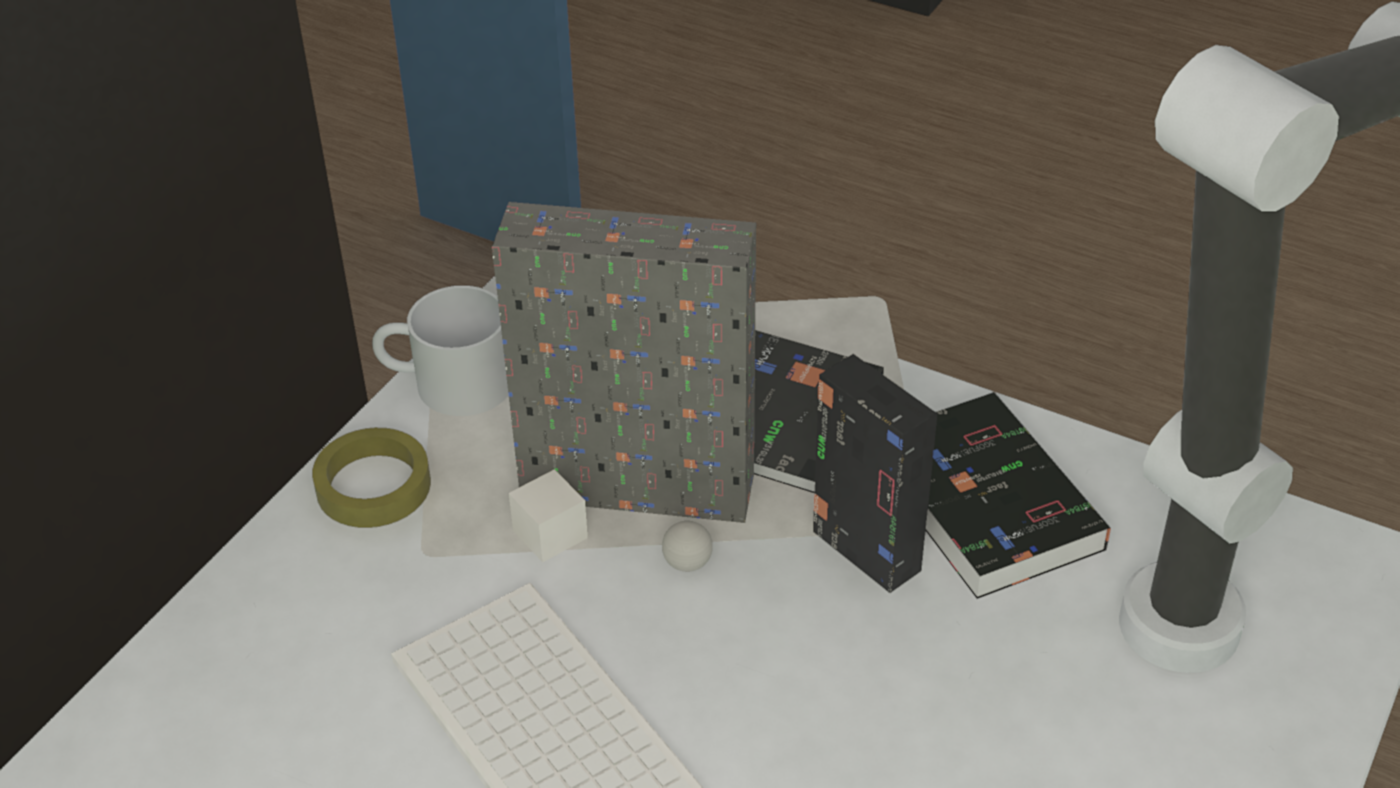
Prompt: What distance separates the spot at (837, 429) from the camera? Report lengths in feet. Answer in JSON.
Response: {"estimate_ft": 4.9}

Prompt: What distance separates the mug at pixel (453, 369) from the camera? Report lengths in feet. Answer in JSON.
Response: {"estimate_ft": 5.5}

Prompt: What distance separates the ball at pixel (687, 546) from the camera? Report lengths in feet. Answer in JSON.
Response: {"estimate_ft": 5.1}

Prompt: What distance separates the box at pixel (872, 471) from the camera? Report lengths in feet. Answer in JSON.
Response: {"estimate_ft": 4.9}

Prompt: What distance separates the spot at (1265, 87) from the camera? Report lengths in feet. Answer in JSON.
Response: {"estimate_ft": 3.7}

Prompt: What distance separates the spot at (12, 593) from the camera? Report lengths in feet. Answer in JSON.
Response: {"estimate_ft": 6.0}

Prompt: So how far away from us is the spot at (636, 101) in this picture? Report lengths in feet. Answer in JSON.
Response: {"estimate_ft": 11.5}

